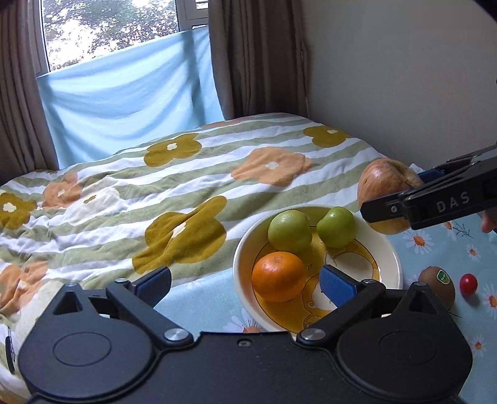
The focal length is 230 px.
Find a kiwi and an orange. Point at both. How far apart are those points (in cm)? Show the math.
Kiwi: at (437, 286), depth: about 19.3 cm
Orange: at (278, 276), depth: about 21.9 cm
Offset in the image plane: about 19.7 cm
Depth offset = 21.9 - 19.3 = 2.6 cm
Straight-line distance = sqrt(offset in the image plane^2 + depth offset^2) = sqrt(19.7^2 + 2.6^2) = 19.9 cm
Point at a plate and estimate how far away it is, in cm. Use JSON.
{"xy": [392, 248], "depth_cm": 24.2}
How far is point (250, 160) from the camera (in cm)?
84.7
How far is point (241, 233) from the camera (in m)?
0.578
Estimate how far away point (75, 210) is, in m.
0.721
